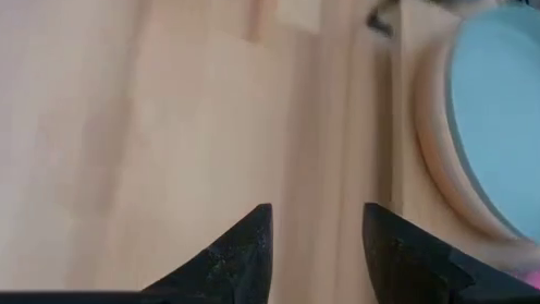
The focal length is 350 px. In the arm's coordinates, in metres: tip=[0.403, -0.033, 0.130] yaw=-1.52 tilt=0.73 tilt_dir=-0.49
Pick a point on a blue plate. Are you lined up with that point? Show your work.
Blue plate: at (526, 111)
Spot straight below the gripper: (217, 231)
Error right in the image ≈ 0.238 m
Error up in the image ≈ 0.100 m
Image right, in the arm's axes = (cos(yaw), sin(yaw)) = (cos(-1.52), sin(-1.52)) = (0.051, -0.999)
Image up, in the arm's axes = (-sin(yaw), cos(yaw)) = (0.999, 0.051)
Move = error right * image right + error up * image up = 0.238 * (0.051, -0.999) + 0.100 * (0.999, 0.051) = (0.112, -0.233) m
Target = tip + move = (0.403, -0.033) + (0.112, -0.233) = (0.515, -0.266) m
Distance to move = sqrt(0.112^2 + (-0.233)^2) = 0.259 m
Lined up (within 0.02 m)? 0.259 >= 0.02, so no
